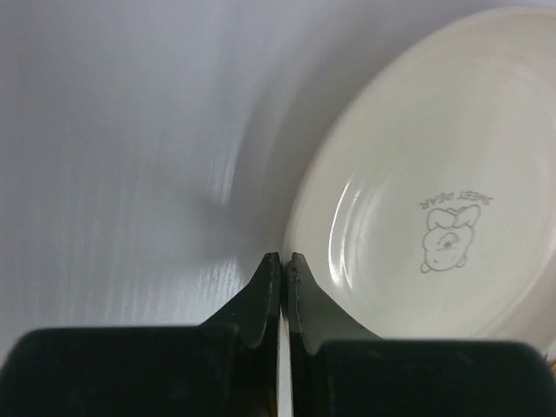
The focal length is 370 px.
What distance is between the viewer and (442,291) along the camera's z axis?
0.643 feet

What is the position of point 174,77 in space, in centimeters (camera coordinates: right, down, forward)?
(-3.5, -4.4, 12.4)

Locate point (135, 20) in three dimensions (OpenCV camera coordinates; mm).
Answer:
(-44, -59, 115)

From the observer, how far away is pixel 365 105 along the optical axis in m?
0.149

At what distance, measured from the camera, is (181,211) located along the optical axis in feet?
0.453

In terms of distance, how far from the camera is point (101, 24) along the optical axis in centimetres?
11.1

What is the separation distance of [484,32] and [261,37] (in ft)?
0.307

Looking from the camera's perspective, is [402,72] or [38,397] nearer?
[38,397]

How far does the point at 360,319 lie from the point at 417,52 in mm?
123

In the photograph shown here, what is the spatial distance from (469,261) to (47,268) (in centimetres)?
19.6

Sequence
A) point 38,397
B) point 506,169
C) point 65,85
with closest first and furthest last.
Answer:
point 38,397 < point 65,85 < point 506,169

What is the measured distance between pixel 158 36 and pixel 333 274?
11.7cm

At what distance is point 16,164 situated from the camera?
0.368ft

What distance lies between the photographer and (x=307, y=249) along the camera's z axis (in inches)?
6.23

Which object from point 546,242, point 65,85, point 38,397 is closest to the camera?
point 38,397

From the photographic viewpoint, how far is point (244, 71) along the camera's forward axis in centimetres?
13.3

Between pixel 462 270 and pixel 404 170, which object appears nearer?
pixel 404 170

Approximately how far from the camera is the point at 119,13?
11.2cm

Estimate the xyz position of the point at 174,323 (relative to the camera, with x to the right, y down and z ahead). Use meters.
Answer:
(-0.042, 0.047, 0.150)

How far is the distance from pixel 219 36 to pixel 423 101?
8.8 cm

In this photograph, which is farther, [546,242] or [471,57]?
[546,242]

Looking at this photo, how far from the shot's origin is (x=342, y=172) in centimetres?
15.5

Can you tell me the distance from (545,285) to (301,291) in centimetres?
20.3
